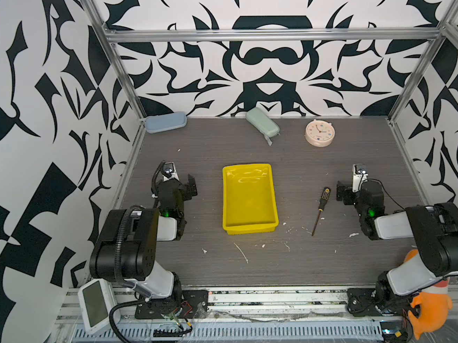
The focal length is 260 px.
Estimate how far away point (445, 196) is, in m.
0.929
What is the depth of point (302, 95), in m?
1.195
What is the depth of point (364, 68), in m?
1.093
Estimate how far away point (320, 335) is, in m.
0.707
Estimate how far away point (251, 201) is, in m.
0.962
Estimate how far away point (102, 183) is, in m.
0.966
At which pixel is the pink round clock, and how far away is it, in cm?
(319, 133), 114.3 cm
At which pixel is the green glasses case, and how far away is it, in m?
(269, 130), 1.154 m
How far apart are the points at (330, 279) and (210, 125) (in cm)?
78.3
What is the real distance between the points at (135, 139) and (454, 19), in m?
1.341
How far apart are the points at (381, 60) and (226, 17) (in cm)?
63.5
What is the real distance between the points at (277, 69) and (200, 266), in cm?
79.0
